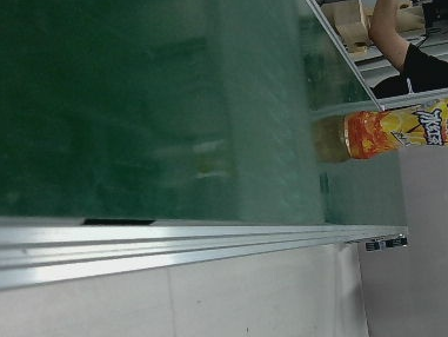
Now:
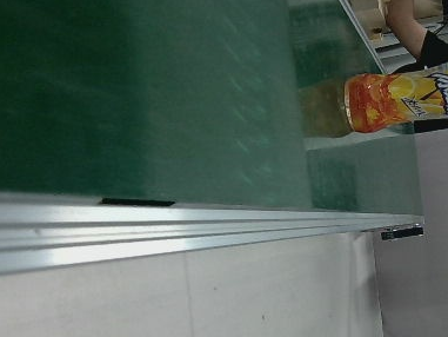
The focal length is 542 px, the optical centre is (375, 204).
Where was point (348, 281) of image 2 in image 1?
[333, 291]
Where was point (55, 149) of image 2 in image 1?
[42, 174]
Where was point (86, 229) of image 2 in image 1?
[71, 248]
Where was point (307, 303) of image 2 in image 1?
[291, 314]
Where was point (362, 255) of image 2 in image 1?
[347, 266]
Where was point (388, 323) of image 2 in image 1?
[374, 333]
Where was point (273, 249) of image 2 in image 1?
[257, 261]
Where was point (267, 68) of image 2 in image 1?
[246, 88]
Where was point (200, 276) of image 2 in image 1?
[183, 289]
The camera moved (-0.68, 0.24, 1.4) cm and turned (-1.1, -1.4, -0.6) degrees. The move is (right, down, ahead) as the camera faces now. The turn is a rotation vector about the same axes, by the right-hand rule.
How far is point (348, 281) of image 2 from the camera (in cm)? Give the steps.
In image 1: (333, 291)
Lens distortion: small
Corrected for the turn = (333, 291) rotated by (1.1, 1.4, 0.6) degrees = (346, 280)
Shift in x = 346 − 348 = -2 px, too small to triangulate
Estimated depth ≈ 138.3 cm
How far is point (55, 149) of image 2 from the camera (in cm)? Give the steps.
In image 1: (42, 174)
Lens distortion: small
Corrected for the turn = (42, 174) rotated by (1.1, 1.4, 0.6) degrees = (60, 161)
Shift in y = 161 − 149 = 12 px
Pixels from centre = 161 − 204 = -43 px
Depth = (focal length × move down − pixels from centre × move ahead) ÷ shift = (542 × 0.24 − (-43) × 1.4) ÷ 12 = (130.08 − (-60.2)) ÷ 12 = 190.28 ÷ 12 = 15.9 cm
